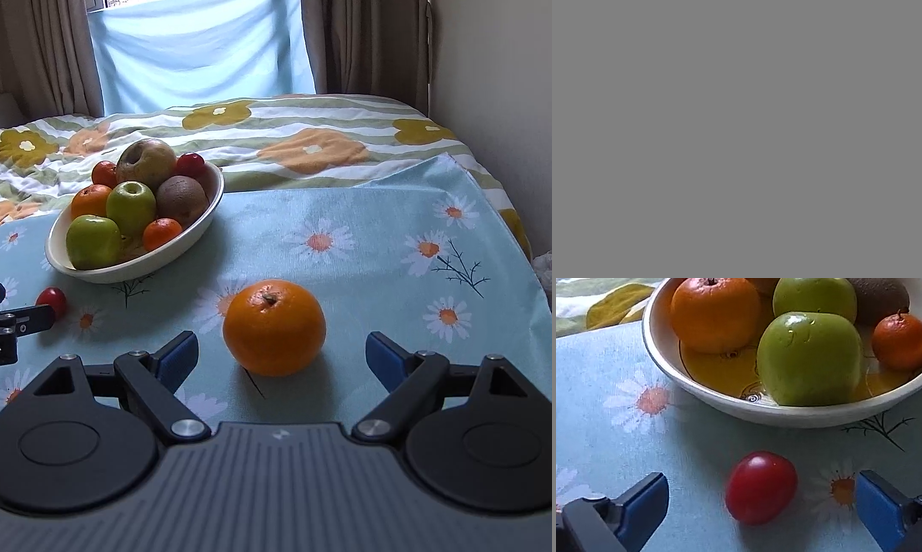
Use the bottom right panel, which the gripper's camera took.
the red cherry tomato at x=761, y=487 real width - 3.5cm
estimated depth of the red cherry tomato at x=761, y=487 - 17.4cm
